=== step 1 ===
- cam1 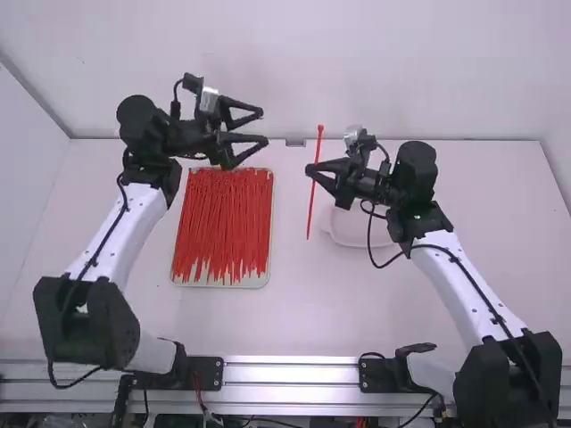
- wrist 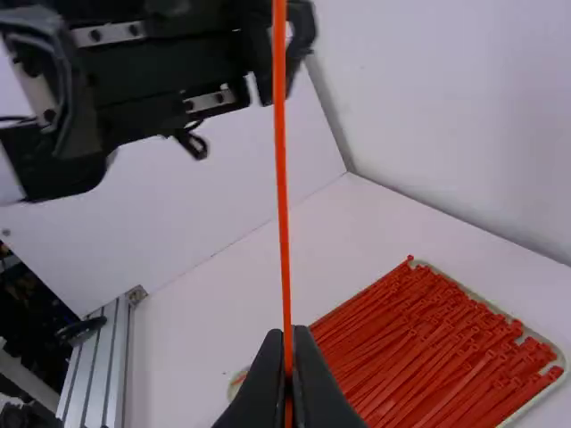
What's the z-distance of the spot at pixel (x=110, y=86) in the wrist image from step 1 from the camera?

About 18.6 cm.

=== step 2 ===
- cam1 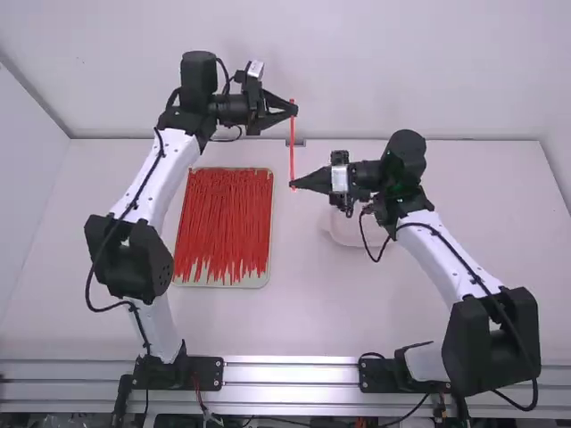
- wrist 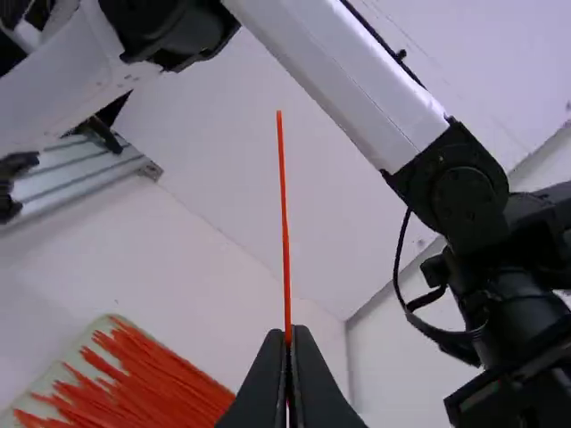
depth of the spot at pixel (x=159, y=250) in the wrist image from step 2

It's roughly 67.6 cm from the lens.

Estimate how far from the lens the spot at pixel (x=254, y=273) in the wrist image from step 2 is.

Close to 84.0 cm.

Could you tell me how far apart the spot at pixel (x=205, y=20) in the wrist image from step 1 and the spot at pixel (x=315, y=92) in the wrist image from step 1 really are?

My estimate is 70.7 cm.

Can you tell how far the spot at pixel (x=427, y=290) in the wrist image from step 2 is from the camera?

79.7 cm from the camera.

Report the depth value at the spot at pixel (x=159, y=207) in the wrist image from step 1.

Approximately 80.9 cm.

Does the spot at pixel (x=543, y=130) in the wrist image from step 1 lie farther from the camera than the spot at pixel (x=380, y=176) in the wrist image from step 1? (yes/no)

No.

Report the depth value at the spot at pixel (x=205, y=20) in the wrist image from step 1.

The spot at pixel (x=205, y=20) in the wrist image from step 1 sits about 19.3 cm away.

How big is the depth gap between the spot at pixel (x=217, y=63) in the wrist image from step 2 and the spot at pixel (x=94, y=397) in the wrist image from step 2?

Around 34.3 cm, I think.

